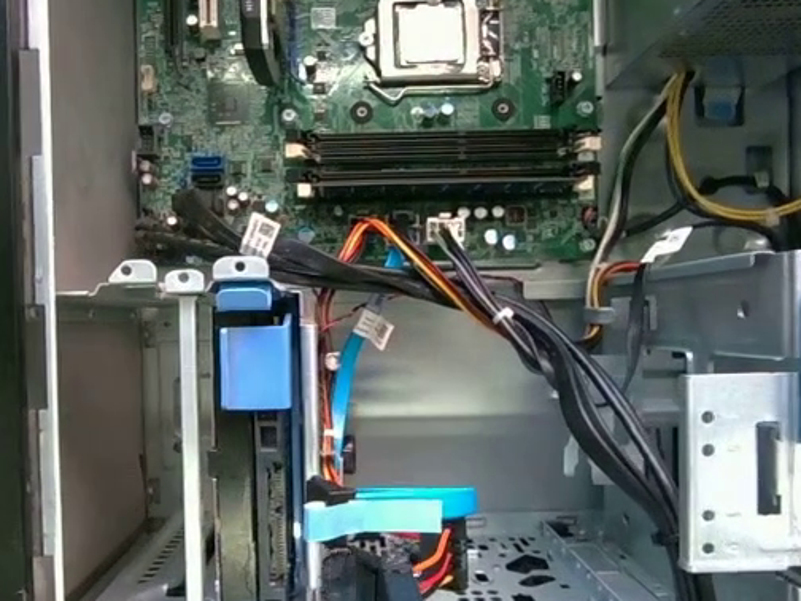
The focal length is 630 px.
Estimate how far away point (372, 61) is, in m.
0.331
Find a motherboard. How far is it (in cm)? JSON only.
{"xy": [328, 86], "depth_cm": 33.3}
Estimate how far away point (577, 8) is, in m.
0.331
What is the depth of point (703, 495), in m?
0.189
